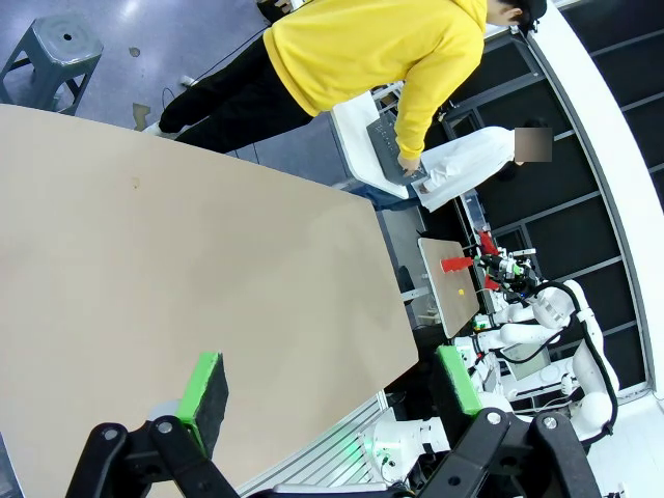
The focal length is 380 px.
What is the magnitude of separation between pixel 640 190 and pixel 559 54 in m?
1.831

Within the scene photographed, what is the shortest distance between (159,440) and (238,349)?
0.534 metres

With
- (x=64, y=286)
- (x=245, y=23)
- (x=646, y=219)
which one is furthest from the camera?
(x=646, y=219)

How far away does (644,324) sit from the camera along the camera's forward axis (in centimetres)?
308.2

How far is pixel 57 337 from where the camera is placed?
1.161 ft

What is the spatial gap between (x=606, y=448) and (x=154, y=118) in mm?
4588

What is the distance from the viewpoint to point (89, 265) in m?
0.423

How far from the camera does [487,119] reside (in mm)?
4097

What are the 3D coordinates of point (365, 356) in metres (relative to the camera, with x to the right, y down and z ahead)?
(0.090, 0.260, 0.941)

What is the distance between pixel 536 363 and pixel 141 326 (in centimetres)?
355.0

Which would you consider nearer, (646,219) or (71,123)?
(71,123)

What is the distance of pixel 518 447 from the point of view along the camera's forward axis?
0.086m

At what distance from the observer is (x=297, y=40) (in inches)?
38.65

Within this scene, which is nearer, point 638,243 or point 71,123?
point 71,123

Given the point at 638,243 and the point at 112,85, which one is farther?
the point at 638,243

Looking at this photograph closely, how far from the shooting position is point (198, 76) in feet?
6.745

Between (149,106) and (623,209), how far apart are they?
4.393 m

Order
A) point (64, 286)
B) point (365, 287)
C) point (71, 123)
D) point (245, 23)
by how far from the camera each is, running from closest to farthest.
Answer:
point (64, 286) → point (71, 123) → point (365, 287) → point (245, 23)

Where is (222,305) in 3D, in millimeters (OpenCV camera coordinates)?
(-180, 83, 602)

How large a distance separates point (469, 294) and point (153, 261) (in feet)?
8.033

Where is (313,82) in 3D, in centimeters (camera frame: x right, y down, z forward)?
(-5.1, -52.1, 105.1)

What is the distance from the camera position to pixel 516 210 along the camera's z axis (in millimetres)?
3953

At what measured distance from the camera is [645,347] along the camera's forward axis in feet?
10.051
